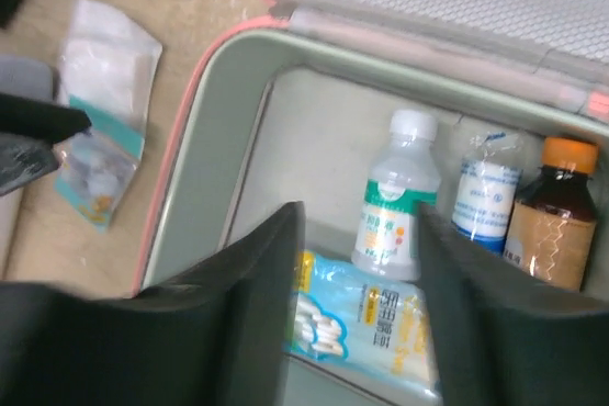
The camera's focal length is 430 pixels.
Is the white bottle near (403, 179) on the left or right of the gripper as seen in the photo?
right
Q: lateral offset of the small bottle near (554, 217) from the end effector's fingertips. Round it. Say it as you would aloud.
right: four inches
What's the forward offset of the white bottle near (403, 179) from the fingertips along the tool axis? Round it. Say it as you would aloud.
three inches
